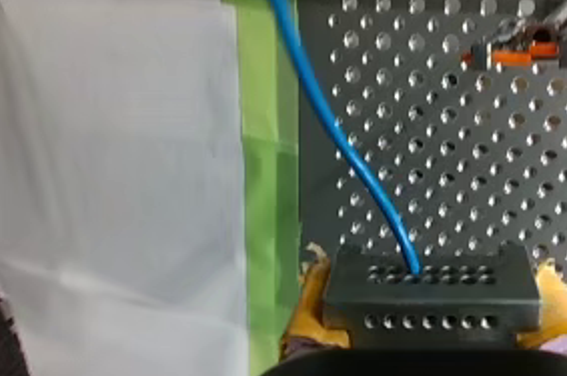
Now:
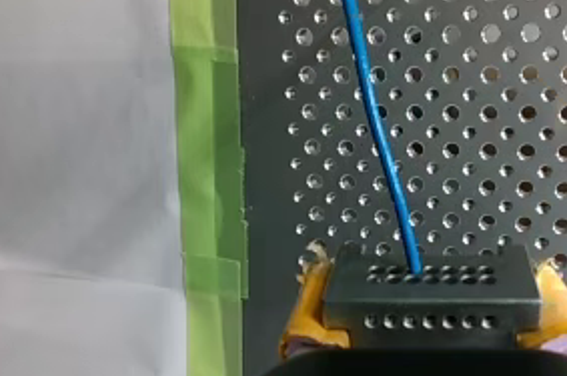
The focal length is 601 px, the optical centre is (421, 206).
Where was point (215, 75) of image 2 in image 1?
[278, 163]
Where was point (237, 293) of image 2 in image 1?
hidden
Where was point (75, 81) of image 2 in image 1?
[157, 152]
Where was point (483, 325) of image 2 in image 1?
moved
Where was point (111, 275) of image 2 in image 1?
[185, 308]
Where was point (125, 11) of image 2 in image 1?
[201, 101]
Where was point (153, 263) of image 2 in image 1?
[221, 304]
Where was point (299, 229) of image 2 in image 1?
hidden
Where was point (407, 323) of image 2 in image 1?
moved
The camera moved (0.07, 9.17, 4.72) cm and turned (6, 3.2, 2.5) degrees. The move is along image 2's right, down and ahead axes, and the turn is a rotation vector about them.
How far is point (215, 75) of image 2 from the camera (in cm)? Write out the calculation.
Same point in image 1: (278, 163)
Lens distortion: small
Corrected for the turn = (278, 163) rotated by (-6, -3.2, -2.5) degrees = (242, 233)
Parallax in y = 233 - 75 = 158 px
Pixels from centre = 233 - 206 = 27 px
Depth = (focal length × move down - pixels from centre × move ahead) / parallax = (601 × 9.17 - 27 × 4.72) / 158 = (5511.17 - 127.44) / 158 = 5383.73 / 158 = 34.1 cm
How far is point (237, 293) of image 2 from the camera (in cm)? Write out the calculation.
Same point in image 1: hidden, so can't triangulate
Depth ≈ 38.1 cm
